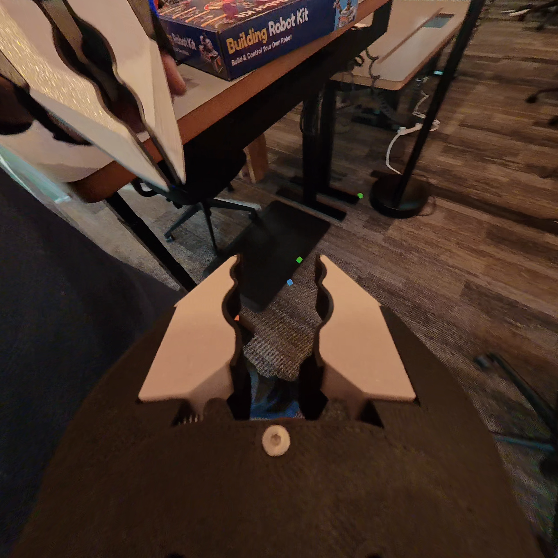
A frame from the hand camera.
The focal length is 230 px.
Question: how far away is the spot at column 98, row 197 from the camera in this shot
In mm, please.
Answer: It's 301mm away.

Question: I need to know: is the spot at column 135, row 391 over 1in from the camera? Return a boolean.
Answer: True

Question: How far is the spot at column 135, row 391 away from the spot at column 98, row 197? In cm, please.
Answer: About 33.6cm apart.

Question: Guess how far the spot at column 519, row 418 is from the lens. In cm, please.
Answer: It's roughly 96.8cm from the lens.

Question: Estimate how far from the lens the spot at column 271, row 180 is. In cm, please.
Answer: Looks like 192.4cm.

